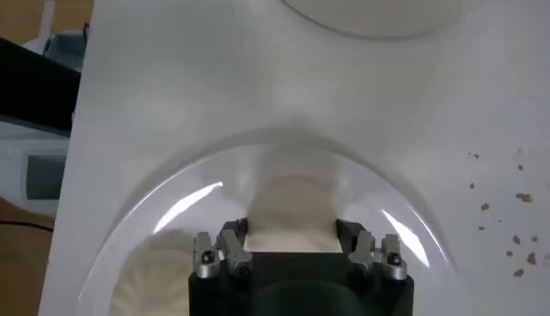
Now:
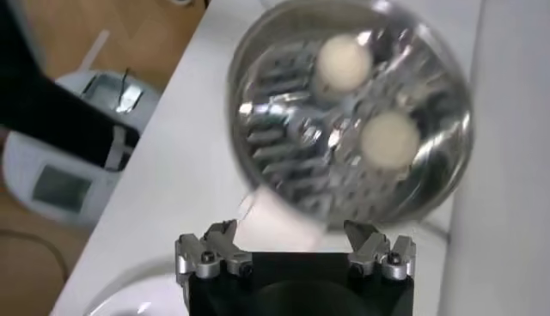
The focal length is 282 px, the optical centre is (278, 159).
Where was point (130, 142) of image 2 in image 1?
hidden
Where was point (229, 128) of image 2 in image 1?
out of view
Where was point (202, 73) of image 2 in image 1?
out of view
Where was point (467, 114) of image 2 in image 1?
out of view
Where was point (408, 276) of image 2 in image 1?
on the gripper
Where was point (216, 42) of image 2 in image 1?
out of view
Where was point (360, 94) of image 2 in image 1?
out of view
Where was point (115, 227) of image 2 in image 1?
[103, 125]
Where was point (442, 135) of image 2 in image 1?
out of view
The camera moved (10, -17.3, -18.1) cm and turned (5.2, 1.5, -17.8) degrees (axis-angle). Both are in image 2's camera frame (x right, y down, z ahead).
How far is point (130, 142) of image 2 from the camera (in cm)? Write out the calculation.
Same point in image 1: hidden, so can't triangulate
Depth by eye ≈ 98.3 cm
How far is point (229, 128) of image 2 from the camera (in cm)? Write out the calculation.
Same point in image 1: out of view, so can't triangulate
Depth by eye ≈ 30.4 cm
